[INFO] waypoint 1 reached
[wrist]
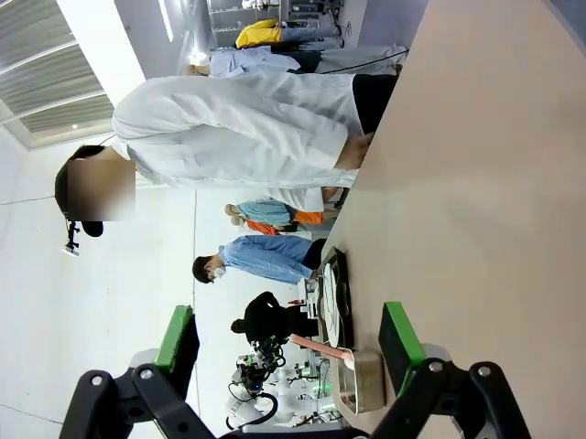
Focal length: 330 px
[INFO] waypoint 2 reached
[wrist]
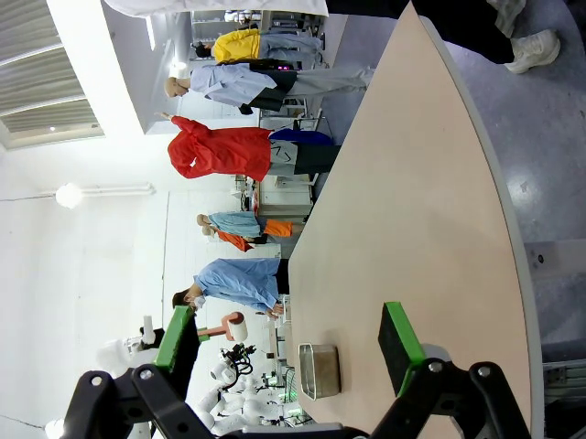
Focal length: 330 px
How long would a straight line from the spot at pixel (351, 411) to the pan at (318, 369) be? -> Around 0.11 m
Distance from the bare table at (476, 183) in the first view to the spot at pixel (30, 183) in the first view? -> Around 6.25 m
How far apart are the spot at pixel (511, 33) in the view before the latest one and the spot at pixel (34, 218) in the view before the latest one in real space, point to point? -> Around 6.14 m
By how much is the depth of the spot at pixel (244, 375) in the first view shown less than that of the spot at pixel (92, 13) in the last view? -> 1.24 m
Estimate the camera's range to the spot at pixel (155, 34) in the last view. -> Around 3.94 m
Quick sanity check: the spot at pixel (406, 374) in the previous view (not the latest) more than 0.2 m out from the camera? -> No
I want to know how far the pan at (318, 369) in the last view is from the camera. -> Around 0.63 m
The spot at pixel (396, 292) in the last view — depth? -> Around 0.41 m
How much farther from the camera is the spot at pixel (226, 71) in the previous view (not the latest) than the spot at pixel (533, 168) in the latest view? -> 1.25 m
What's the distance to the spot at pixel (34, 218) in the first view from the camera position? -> Around 4.34 m
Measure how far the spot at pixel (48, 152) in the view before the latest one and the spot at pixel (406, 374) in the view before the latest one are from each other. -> Around 6.37 m
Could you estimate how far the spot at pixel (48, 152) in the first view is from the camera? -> Around 4.58 m
